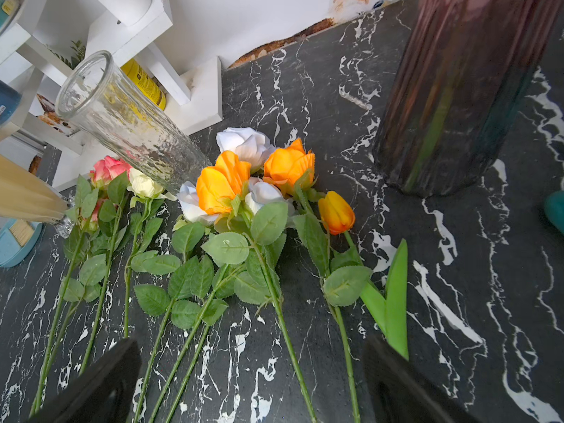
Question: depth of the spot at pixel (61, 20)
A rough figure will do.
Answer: 0.39 m.

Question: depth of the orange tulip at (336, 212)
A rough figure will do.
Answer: 0.26 m.

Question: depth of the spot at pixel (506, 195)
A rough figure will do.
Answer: 0.26 m.

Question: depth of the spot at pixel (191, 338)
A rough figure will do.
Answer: 0.29 m.

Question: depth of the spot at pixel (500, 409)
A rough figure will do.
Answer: 0.20 m.

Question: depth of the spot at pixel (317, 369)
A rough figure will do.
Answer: 0.24 m.

